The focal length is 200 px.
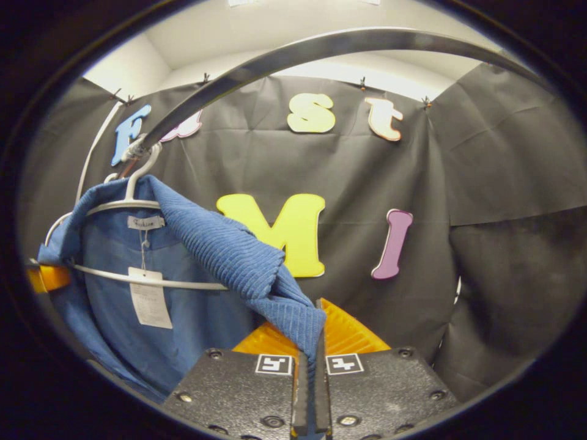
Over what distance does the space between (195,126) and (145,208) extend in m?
0.697

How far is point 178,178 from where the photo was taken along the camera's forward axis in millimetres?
626

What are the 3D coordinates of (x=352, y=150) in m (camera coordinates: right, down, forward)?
(0.236, -0.328, 0.728)

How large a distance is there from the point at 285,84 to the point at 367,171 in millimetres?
646

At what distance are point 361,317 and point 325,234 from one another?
1.379 ft

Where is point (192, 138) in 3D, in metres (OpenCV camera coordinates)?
(-0.416, -0.376, 0.656)

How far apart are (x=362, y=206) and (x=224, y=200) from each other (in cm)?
50.0

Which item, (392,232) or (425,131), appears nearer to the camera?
(392,232)

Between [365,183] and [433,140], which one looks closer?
[365,183]

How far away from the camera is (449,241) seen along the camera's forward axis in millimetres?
737

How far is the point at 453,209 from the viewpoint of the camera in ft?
2.381

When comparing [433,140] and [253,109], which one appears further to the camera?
[433,140]

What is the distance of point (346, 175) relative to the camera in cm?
70.8

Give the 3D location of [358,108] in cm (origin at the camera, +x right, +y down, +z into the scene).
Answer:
(30.0, -62.4, 77.1)

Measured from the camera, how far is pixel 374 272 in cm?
68.8

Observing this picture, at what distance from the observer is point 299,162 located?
2.293 feet

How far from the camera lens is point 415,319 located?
68.2cm

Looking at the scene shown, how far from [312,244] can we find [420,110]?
1146 mm

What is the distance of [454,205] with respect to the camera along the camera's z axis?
2.358ft

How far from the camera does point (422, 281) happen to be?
2.294 feet

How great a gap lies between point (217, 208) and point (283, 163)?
0.298 metres
